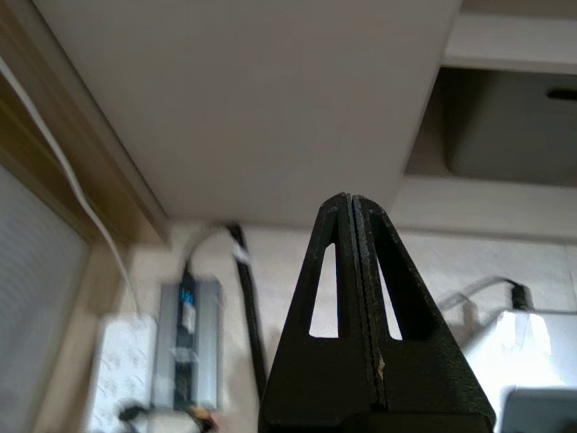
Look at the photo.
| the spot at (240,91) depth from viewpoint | 20.3 in |
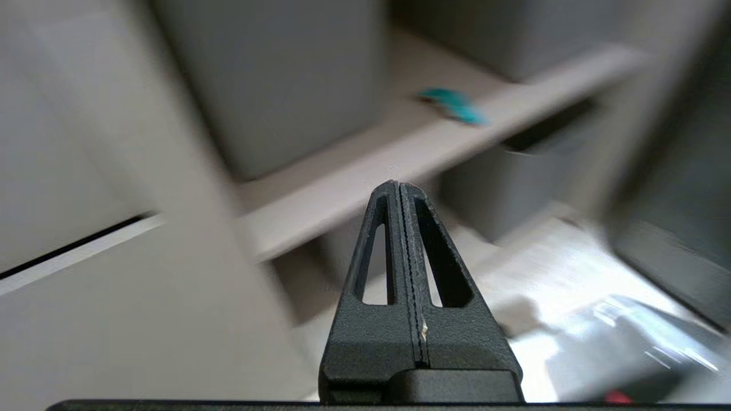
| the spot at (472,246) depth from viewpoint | 34.9 in |
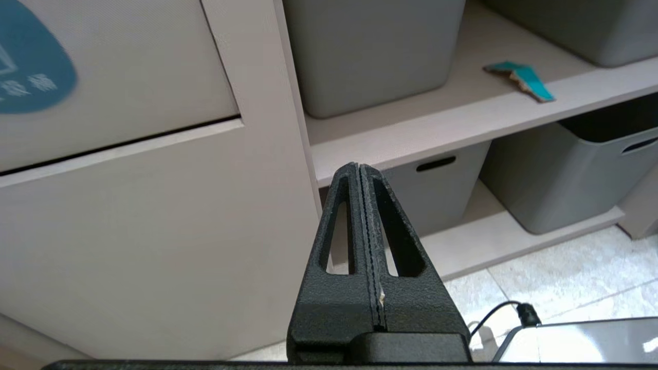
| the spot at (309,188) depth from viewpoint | 16.0 in |
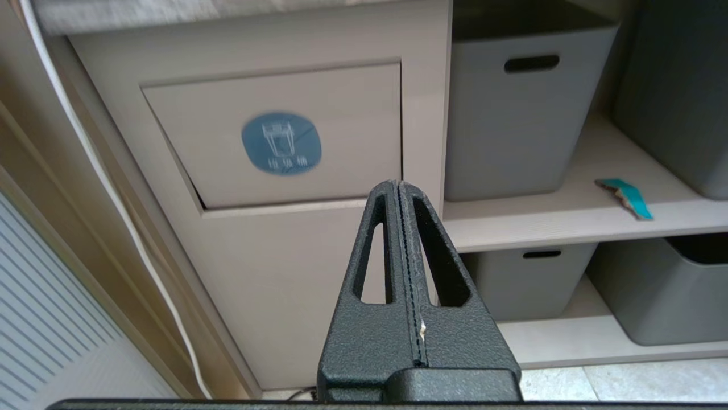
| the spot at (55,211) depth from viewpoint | 17.5 in |
